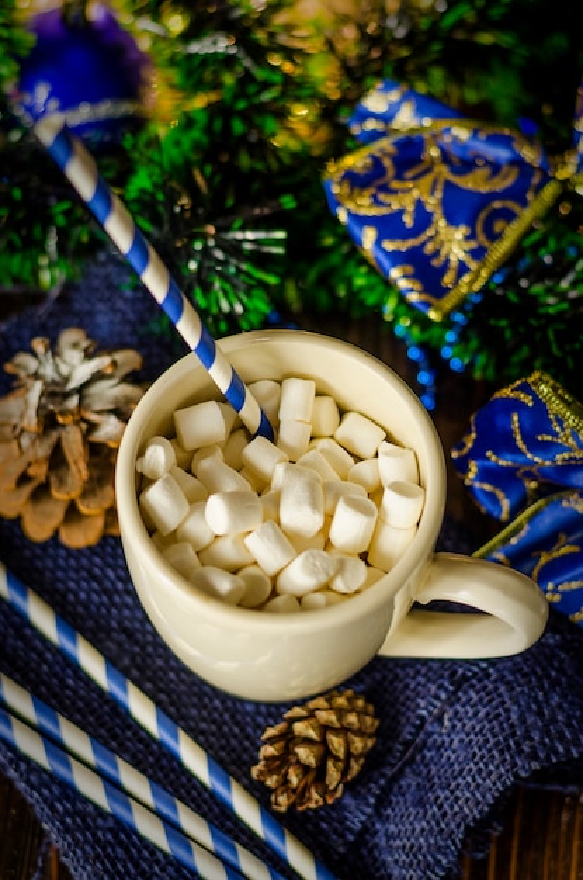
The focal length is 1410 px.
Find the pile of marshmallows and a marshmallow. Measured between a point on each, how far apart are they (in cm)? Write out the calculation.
Pile of marshmallows: pixel (280, 501), depth ≈ 38.1 cm
Marshmallow: pixel (301, 501), depth ≈ 37.4 cm
Difference across the image ≈ 0.6 cm
Depth difference = 38.1 - 37.4 = 0.7 cm
Total distance = √(difference across the image² + depth difference²) = √(0.6² + 0.7²) = 0.9 cm
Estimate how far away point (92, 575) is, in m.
0.444
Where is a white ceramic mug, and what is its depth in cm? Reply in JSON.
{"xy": [360, 617], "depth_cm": 35.8}
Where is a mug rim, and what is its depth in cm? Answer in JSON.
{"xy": [261, 616], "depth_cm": 35.4}
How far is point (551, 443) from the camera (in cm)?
44.0
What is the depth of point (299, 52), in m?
0.475
